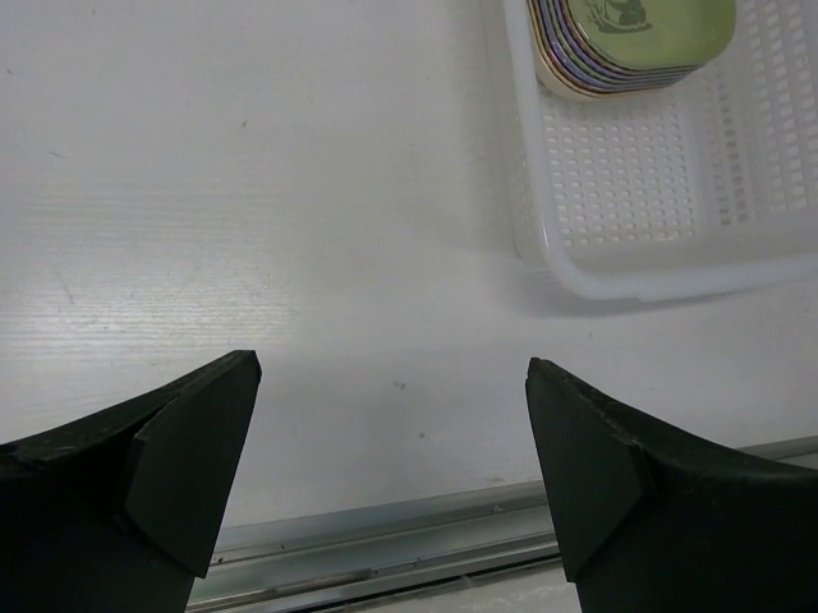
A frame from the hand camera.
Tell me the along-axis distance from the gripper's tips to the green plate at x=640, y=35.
29.5 centimeters.

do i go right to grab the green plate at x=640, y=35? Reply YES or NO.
YES.

